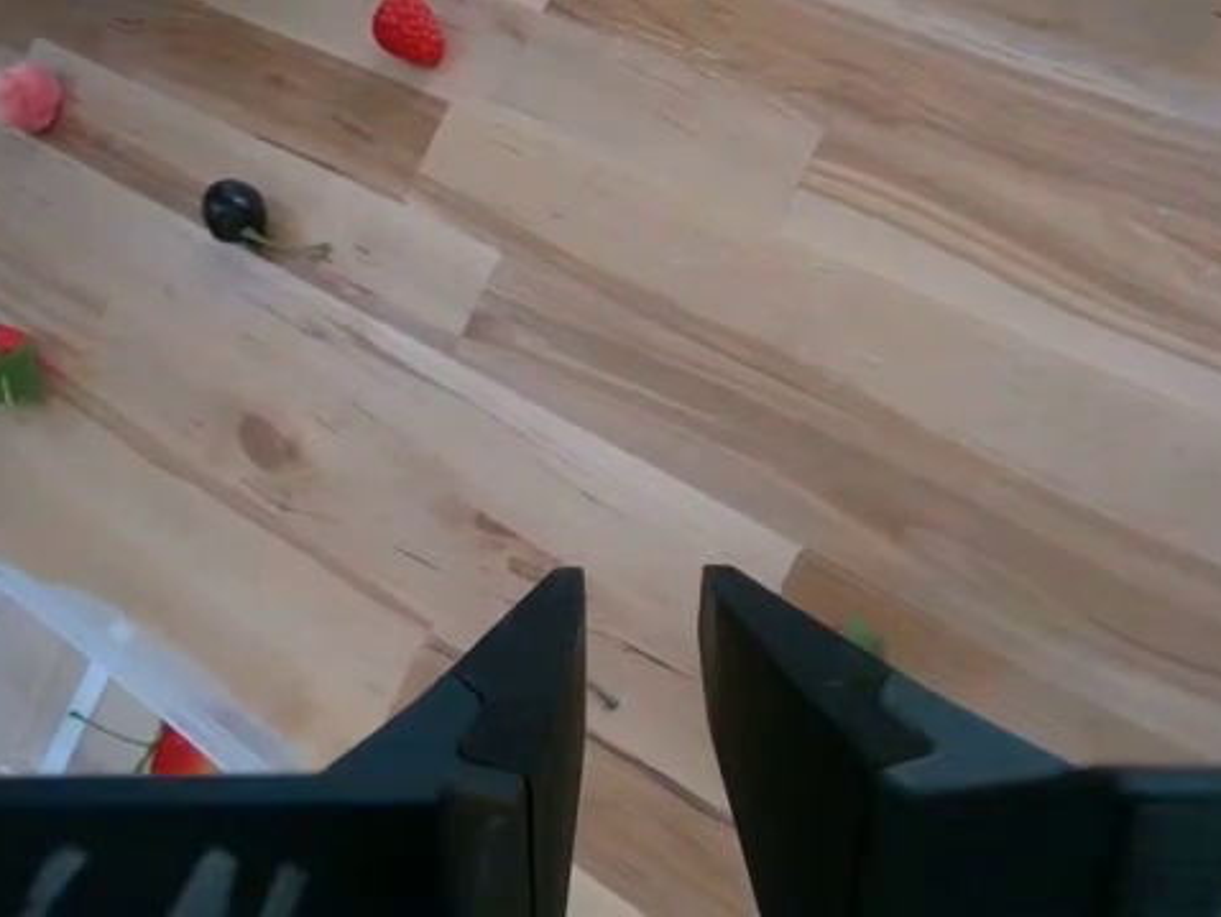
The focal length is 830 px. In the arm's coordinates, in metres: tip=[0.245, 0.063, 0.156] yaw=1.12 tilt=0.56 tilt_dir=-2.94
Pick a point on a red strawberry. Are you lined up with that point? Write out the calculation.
Red strawberry: at (417, 44)
Spot straight below the gripper: (798, 559)
Gap right in the image: about -0.136 m
Gap up in the image: about 0.194 m
Image right, in the arm's axes = (cos(yaw), sin(yaw)) = (cos(1.12), sin(1.12)) = (0.436, 0.900)
Image up, in the arm's axes = (-sin(yaw), cos(yaw)) = (-0.900, 0.436)
Move = gap right * image right + gap up * image up = -0.136 * (0.436, 0.900) + 0.194 * (-0.900, 0.436) = (-0.234, -0.038) m
Goal = tip + move = (0.245, 0.063) + (-0.234, -0.038) = (0.011, 0.025) m
Distance to move = sqrt((-0.234)^2 + (-0.038)^2) = 0.237 m
Lined up (within 0.02 m)? 0.237 >= 0.02, so no
